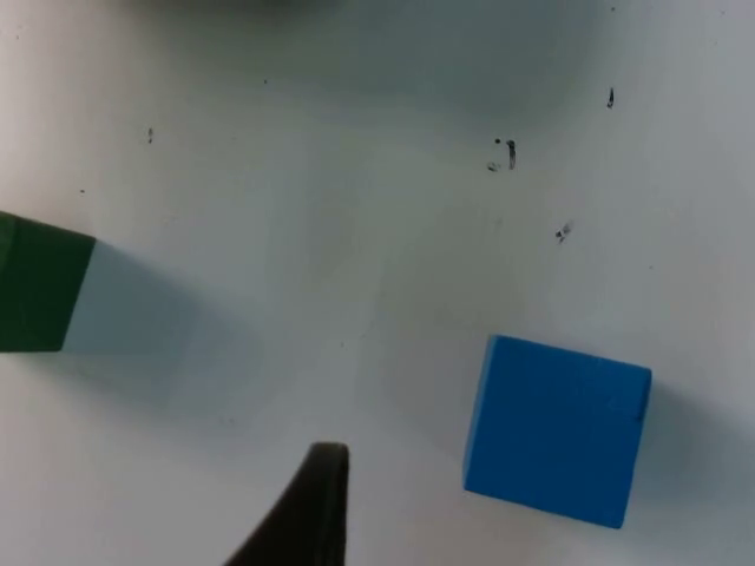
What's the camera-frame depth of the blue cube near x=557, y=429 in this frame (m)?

The depth is 0.224 metres.

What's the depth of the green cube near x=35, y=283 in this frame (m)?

The depth is 0.269 metres.

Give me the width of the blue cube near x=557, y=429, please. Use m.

It's about 0.051 metres across.

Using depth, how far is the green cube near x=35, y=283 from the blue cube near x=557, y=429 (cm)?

That's roughly 19.4 centimetres.

